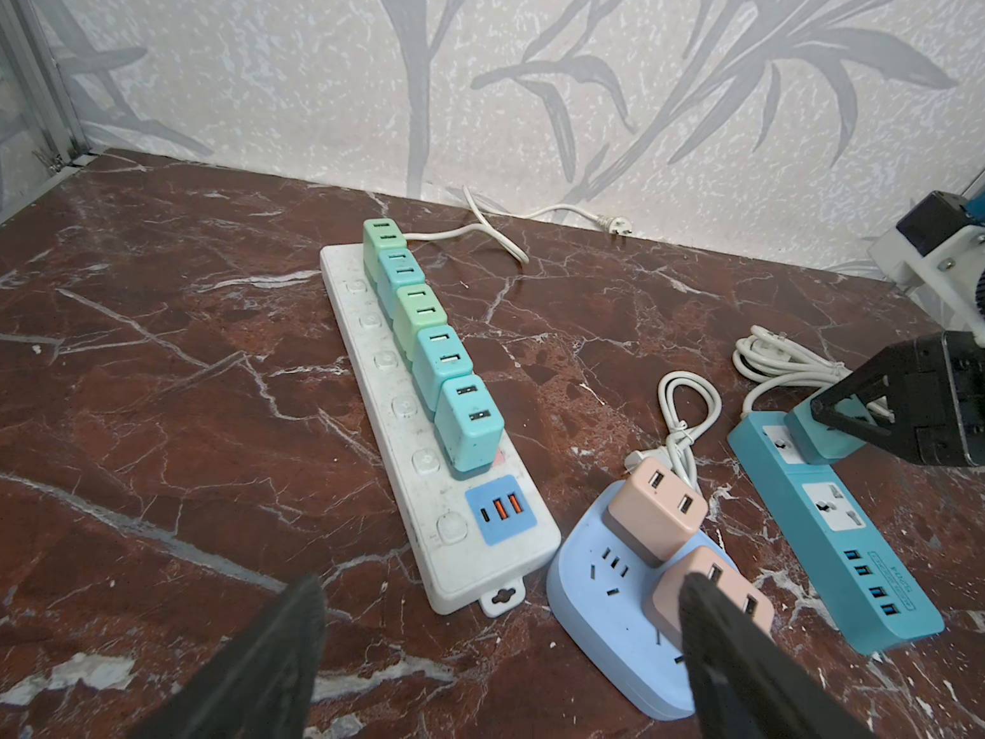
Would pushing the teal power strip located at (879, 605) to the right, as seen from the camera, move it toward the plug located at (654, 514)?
No

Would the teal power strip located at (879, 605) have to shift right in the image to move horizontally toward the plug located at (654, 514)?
No

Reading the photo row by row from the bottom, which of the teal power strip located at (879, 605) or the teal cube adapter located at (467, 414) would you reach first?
The teal power strip

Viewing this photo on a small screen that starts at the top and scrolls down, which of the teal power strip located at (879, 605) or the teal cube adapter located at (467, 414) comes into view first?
The teal cube adapter

